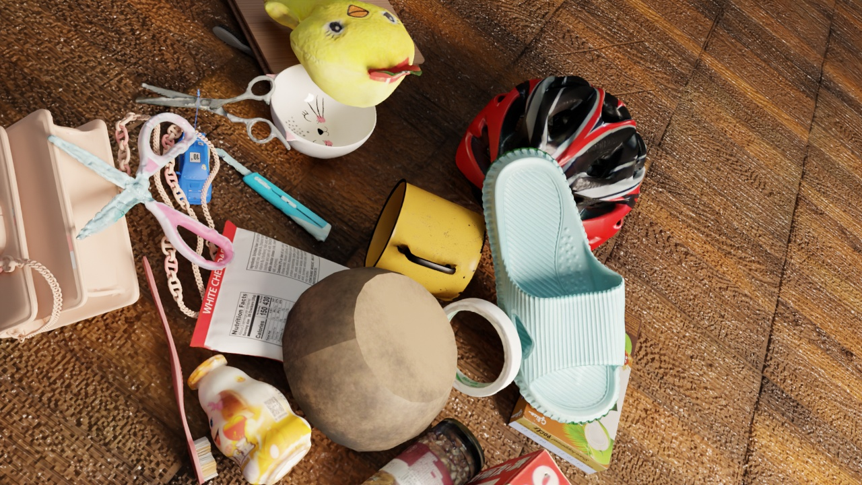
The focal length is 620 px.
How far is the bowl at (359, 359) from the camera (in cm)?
53.9
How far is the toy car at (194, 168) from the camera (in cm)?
59.5
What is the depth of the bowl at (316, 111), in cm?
67.7
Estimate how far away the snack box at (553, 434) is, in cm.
66.5
